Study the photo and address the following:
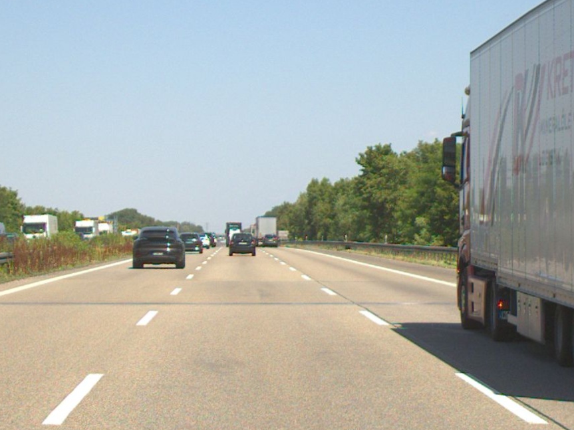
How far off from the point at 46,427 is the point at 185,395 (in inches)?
137

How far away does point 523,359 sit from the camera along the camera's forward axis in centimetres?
2603

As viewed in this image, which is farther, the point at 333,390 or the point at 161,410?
the point at 333,390

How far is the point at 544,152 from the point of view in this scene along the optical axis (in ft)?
87.3

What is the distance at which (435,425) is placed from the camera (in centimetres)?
1767

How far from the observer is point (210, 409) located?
18943 millimetres

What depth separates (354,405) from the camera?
64.3 feet

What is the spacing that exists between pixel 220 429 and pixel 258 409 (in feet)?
5.82

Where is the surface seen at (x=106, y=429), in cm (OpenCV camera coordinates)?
(-137, 162, 1728)

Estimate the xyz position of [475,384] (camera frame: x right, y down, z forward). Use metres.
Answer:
(1.81, 1.61, 21.82)

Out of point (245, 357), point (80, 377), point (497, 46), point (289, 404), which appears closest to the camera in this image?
point (289, 404)

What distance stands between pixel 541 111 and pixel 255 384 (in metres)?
6.58

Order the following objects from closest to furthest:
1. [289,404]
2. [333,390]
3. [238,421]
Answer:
[238,421], [289,404], [333,390]

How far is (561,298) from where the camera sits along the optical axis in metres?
25.6

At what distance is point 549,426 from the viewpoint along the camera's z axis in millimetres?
17674

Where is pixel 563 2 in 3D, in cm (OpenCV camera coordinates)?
(305, -233, 2514)

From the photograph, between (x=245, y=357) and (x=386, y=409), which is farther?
(x=245, y=357)

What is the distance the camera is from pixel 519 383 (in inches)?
875

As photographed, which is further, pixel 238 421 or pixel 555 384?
pixel 555 384

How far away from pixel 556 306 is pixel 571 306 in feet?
4.57

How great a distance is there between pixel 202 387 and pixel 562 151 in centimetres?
584

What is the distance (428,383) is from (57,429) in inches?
220

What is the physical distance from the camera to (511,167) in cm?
2981
